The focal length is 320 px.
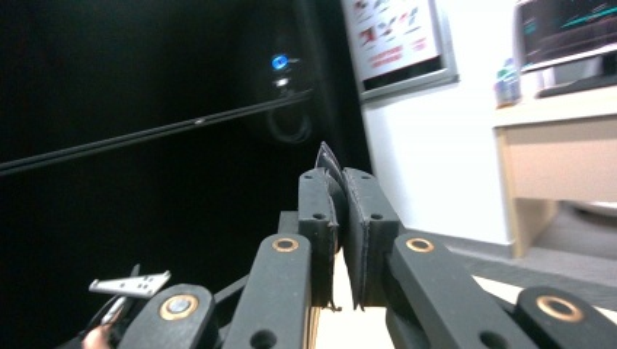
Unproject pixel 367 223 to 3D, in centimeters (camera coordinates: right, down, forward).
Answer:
(1.5, 1.2, 7.8)

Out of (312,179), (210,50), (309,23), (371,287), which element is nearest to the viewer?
(371,287)

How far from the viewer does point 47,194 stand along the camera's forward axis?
1.079 meters

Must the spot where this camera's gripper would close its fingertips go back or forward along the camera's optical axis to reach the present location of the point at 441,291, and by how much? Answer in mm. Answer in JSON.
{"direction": "back", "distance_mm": 56}

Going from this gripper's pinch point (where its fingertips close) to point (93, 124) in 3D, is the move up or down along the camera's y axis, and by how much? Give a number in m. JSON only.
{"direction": "up", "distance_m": 0.190}

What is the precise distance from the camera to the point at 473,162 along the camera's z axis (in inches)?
59.84

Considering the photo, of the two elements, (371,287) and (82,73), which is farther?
(82,73)

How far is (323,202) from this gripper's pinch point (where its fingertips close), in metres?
0.026

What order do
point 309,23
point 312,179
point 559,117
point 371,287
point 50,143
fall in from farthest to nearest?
point 309,23 → point 559,117 → point 50,143 → point 312,179 → point 371,287

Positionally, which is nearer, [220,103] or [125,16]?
[125,16]

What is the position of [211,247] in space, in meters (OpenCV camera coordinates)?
(-0.433, 0.333, 1.423)

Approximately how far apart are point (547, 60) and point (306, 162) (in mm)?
1220

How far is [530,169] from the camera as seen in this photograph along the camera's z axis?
1354 mm

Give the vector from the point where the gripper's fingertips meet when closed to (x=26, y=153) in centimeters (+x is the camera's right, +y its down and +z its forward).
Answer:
(-94.6, -7.6, 93.5)

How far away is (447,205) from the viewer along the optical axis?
169.0 centimetres

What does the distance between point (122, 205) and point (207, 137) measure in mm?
437

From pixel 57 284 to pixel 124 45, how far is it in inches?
35.42

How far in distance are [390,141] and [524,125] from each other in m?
0.674

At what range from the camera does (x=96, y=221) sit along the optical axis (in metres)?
1.160

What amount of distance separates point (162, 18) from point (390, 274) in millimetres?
1506

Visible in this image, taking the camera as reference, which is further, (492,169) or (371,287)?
(492,169)

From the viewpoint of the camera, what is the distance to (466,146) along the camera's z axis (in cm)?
152.4

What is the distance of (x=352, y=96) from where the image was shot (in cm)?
165.2

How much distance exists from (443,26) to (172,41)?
1.195 meters

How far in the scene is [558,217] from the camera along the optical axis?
1.717m

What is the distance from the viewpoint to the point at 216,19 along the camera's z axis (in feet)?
4.648

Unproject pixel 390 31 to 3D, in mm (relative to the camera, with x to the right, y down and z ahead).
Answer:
(431, -745, 1640)
